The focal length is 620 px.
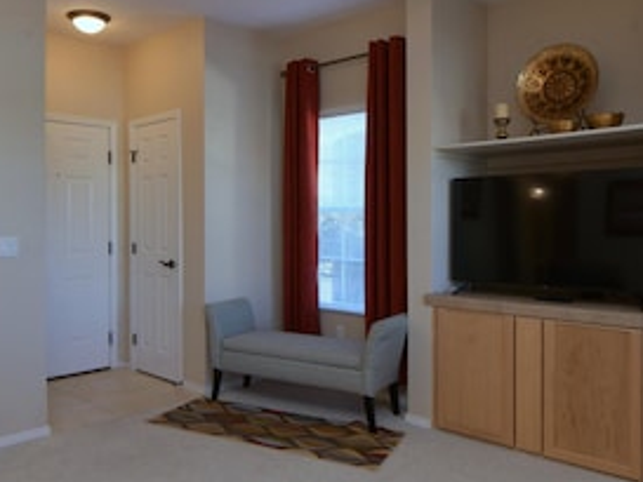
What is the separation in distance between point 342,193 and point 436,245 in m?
1.07

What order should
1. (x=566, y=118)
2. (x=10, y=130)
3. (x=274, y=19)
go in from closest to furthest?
(x=10, y=130)
(x=566, y=118)
(x=274, y=19)

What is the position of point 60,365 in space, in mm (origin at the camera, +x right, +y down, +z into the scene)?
(-2071, 979, 4656)

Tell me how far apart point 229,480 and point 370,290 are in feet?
5.66

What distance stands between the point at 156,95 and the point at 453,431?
316cm

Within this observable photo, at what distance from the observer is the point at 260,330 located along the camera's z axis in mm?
4683

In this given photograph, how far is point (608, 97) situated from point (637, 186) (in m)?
0.77

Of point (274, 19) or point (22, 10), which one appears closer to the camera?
point (22, 10)

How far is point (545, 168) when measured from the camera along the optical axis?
13.3ft

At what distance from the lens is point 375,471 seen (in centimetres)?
313

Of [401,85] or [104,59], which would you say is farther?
[104,59]

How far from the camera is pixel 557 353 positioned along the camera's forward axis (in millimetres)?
3360

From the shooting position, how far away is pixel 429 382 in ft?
12.5

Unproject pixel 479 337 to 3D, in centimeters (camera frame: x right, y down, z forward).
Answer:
(85, 54, 363)

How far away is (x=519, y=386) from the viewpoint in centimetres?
348

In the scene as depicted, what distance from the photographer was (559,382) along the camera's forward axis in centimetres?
334

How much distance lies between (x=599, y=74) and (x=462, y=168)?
0.91 meters

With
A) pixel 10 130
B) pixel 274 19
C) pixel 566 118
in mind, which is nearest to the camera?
pixel 10 130

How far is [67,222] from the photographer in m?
4.69

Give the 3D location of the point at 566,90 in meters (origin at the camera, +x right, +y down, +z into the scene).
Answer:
(1.37, -0.87, 3.78)

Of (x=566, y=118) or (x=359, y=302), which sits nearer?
(x=566, y=118)

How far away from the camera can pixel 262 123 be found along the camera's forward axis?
4.81 metres

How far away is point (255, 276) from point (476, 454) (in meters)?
2.09
